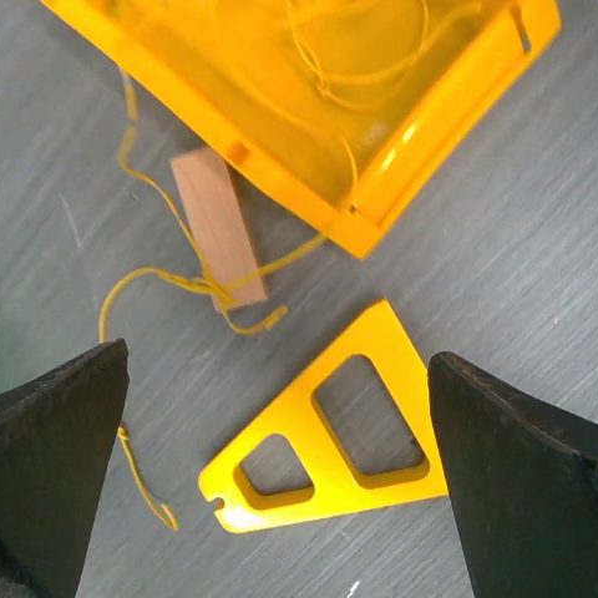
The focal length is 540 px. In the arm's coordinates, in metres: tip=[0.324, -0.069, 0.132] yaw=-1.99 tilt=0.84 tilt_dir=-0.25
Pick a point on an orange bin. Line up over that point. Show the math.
Orange bin: pixel (452, 111)
Going straight down, the gripper lands at: (323, 322)
Error right in the image ≈ 0.053 m
Error up in the image ≈ 0.087 m
Image right, in the arm's axes = (cos(yaw), sin(yaw)) = (cos(-1.99), sin(-1.99)) = (-0.407, -0.913)
Image up, in the arm's axes = (-sin(yaw), cos(yaw)) = (0.913, -0.407)
Move = error right * image right + error up * image up = 0.053 * (-0.407, -0.913) + 0.087 * (0.913, -0.407) = (0.058, -0.084) m
Goal = tip + move = (0.324, -0.069) + (0.058, -0.084) = (0.382, -0.153) m
Distance to move = sqrt(0.058^2 + (-0.084)^2) = 0.102 m
Lined up to begin with (within 0.02 m)? 0.102 >= 0.02, so no
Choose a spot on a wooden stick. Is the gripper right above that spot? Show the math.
Wooden stick: pixel (218, 224)
Going straight down, the gripper lands at: (323, 322)
Error right in the image ≈ -0.048 m
Error up in the image ≈ 0.046 m
Image right, in the arm's axes = (cos(yaw), sin(yaw)) = (cos(-1.99), sin(-1.99)) = (-0.407, -0.913)
Image up, in the arm's axes = (-sin(yaw), cos(yaw)) = (0.913, -0.407)
Move = error right * image right + error up * image up = -0.048 * (-0.407, -0.913) + 0.046 * (0.913, -0.407) = (0.062, 0.025) m
Goal = tip + move = (0.324, -0.069) + (0.062, 0.025) = (0.386, -0.044) m
Distance to move = sqrt(0.062^2 + 0.025^2) = 0.067 m
Lined up (within 0.02 m)? 0.067 >= 0.02, so no
